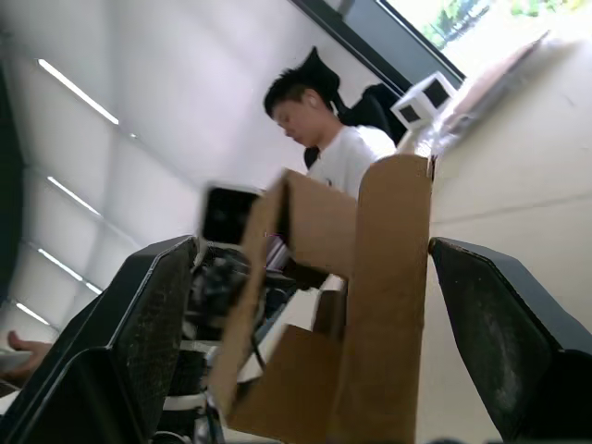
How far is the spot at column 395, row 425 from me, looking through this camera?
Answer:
The spot at column 395, row 425 sits about 0.084 meters away.
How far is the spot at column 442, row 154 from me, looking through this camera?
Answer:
The spot at column 442, row 154 sits about 0.537 meters away.
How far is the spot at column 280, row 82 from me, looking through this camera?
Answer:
The spot at column 280, row 82 sits about 1.105 meters away.
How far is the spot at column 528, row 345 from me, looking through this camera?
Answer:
The spot at column 528, row 345 sits about 0.063 meters away.
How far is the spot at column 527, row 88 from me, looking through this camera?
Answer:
The spot at column 527, row 88 sits about 0.440 meters away.
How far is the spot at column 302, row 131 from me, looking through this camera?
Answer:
The spot at column 302, row 131 sits about 1.101 meters away.
